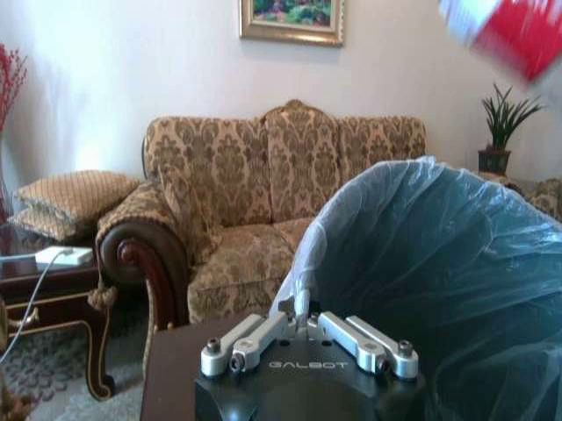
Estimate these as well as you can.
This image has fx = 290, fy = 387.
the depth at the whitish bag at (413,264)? Around 25 centimetres.
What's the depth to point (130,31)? 180 centimetres from the camera.
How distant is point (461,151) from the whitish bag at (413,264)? roughly 304 centimetres
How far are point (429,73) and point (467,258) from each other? It's about 274 centimetres.
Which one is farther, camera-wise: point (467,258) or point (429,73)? That would be point (429,73).
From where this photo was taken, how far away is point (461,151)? It's about 277 centimetres away.
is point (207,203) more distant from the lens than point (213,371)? Yes.
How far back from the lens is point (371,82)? Point (371,82) sits about 238 centimetres away.
